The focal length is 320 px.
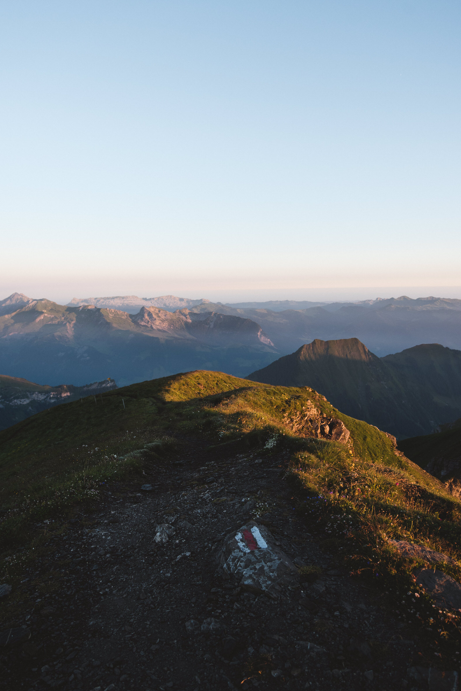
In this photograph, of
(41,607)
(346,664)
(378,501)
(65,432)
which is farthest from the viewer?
(65,432)

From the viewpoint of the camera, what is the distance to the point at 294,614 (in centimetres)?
611

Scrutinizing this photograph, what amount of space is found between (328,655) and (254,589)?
1.99 meters

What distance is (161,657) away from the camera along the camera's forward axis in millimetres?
5650

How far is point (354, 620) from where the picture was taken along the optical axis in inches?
228

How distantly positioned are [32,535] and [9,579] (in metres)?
2.45

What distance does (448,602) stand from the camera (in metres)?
5.62

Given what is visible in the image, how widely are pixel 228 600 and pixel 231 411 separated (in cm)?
2685

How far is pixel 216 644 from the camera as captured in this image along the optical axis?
226 inches

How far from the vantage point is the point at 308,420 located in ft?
162

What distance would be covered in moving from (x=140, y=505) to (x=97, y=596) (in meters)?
5.57

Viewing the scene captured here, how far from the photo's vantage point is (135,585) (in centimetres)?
792

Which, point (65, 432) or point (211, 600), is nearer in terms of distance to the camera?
point (211, 600)

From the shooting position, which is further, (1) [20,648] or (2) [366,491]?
(2) [366,491]

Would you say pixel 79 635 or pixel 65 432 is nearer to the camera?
pixel 79 635

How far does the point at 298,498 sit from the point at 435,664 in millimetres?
5769

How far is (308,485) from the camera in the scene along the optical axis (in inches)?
417

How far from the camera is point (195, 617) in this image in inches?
255

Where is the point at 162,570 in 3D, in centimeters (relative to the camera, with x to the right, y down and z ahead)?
(-183, 623, 837)

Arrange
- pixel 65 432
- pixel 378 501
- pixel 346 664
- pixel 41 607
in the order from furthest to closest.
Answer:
pixel 65 432 > pixel 378 501 > pixel 41 607 > pixel 346 664

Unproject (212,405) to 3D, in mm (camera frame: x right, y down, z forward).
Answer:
(-2315, 8347, 40712)

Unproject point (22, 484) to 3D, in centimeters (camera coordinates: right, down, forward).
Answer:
(-1332, 924, 2019)

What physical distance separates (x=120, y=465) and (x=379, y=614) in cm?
1421
